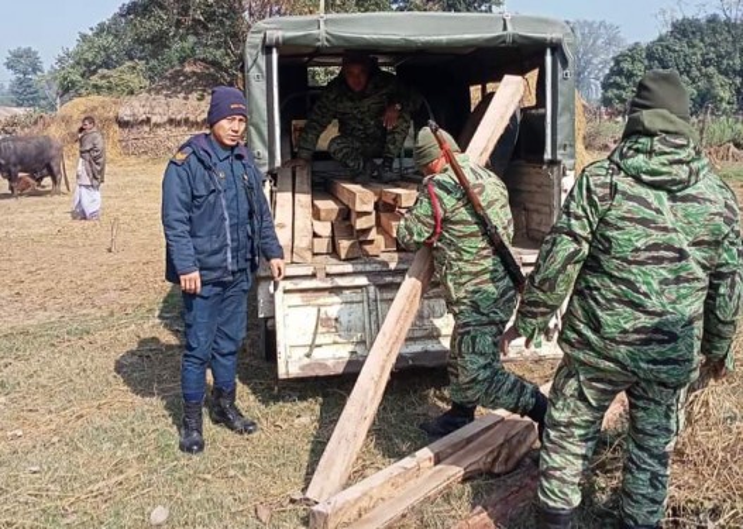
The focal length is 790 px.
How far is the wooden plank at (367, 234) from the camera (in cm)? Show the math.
Opposite edges: (355, 236), (376, 231)
Actual size ~ 13.3 cm
Size in the image = sqrt((376 - 355)**2 + (236 - 231)**2) = 22 px
Distance = focal length * actual size / size in the image = 790 * 13.3 / 22 = 477.6 cm
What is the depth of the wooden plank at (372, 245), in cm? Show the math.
Opposite edges: (360, 246), (383, 246)
Actual size ~ 14.5 cm
Size in the image = 383 - 360 = 23 px
Distance = focal length * actual size / size in the image = 790 * 14.5 / 23 = 498.0 cm
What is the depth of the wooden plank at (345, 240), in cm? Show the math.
Opposite edges: (346, 220), (346, 259)
Actual size ~ 24.6 cm
Size in the image = 259 - 220 = 39 px
Distance = focal length * actual size / size in the image = 790 * 24.6 / 39 = 498.3 cm
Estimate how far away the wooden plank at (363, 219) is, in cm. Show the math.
Opposite edges: (350, 220), (375, 220)
Actual size ~ 15.5 cm
Size in the image = 375 - 350 = 25 px
Distance = focal length * actual size / size in the image = 790 * 15.5 / 25 = 489.8 cm
